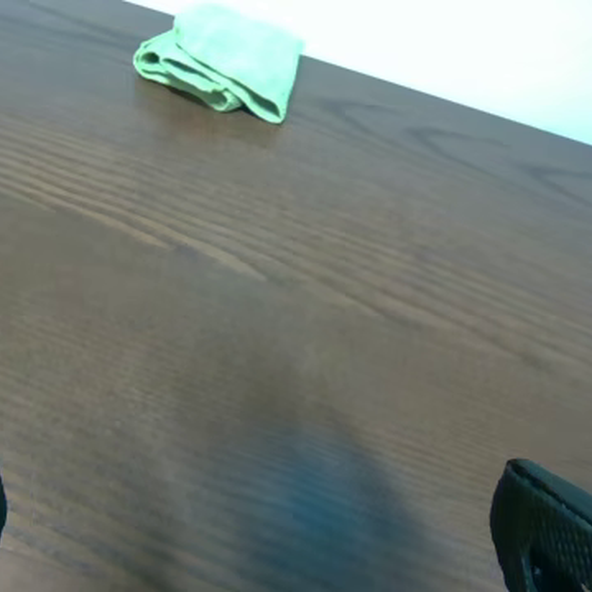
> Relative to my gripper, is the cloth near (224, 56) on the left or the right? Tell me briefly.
I'm going with left.
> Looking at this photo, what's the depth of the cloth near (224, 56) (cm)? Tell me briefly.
I'd estimate 43.9 centimeters.
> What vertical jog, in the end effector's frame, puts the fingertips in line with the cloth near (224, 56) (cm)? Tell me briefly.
Shift 5.7 centimeters up.
